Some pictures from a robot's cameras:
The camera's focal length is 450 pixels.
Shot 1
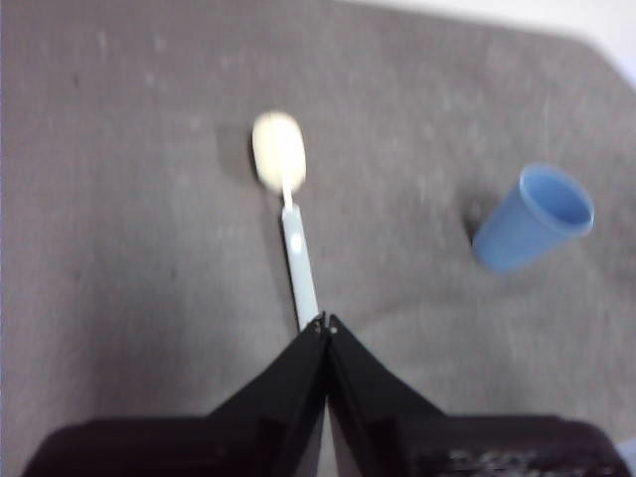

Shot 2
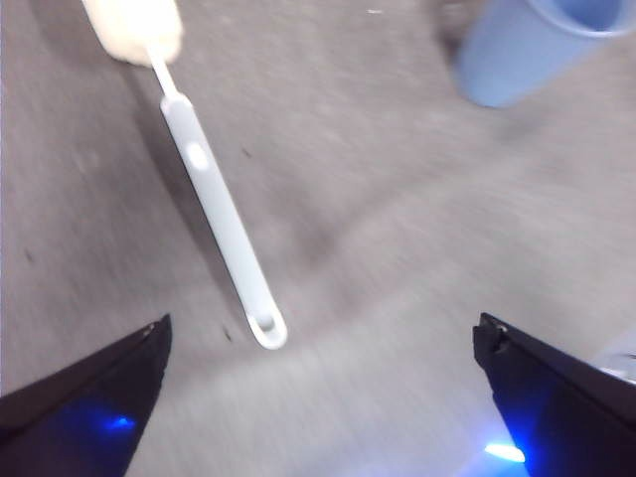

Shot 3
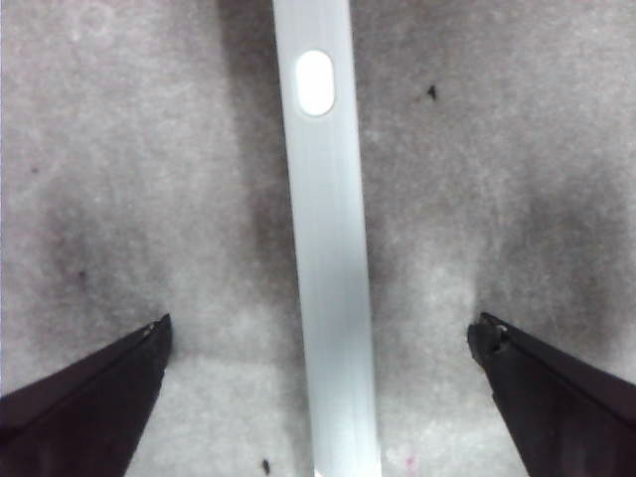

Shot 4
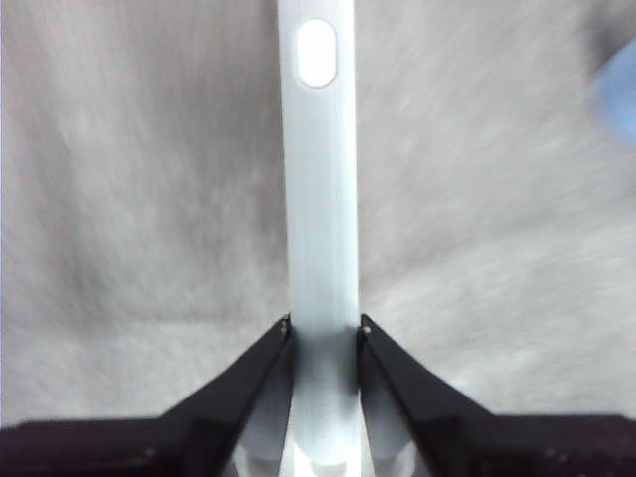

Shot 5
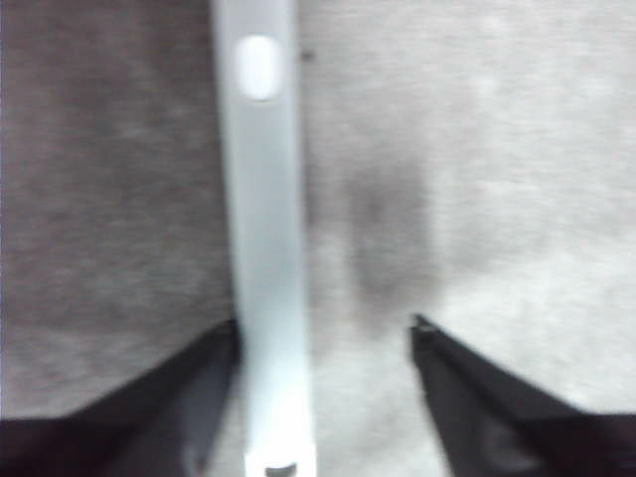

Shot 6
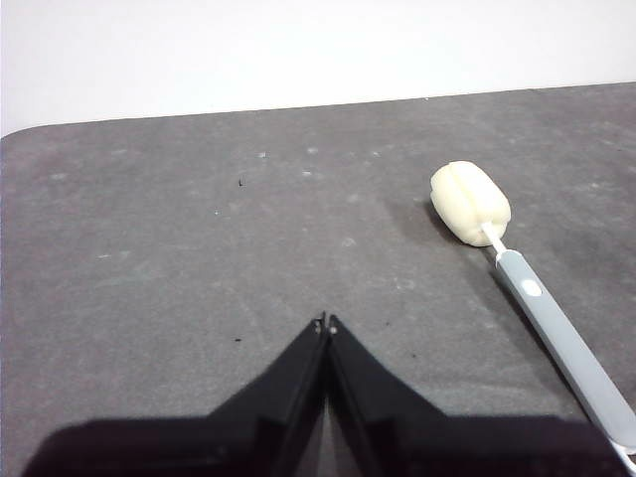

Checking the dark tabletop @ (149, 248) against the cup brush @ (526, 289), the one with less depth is the cup brush.
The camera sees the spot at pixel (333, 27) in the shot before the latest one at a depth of 6 inches.
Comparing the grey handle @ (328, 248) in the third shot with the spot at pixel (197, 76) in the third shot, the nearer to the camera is the grey handle @ (328, 248) in the third shot.
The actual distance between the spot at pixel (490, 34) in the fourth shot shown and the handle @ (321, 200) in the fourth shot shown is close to 8 inches.
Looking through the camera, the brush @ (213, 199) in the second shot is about 11 inches away.
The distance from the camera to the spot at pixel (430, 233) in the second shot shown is 13 inches.
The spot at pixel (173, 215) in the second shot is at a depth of 11 inches.
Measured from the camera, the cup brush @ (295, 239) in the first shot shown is 17 inches away.
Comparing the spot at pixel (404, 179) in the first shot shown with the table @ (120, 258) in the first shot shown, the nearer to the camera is the table @ (120, 258) in the first shot shown.
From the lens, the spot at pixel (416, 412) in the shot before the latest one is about 6 inches away.
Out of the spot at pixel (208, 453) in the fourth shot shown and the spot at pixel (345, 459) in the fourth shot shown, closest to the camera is the spot at pixel (208, 453) in the fourth shot shown.
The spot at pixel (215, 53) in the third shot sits 5 inches from the camera.
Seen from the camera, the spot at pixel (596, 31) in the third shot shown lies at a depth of 5 inches.
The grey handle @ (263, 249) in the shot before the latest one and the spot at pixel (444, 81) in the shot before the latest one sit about 3 inches from each other.
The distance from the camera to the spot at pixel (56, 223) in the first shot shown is 15 inches.
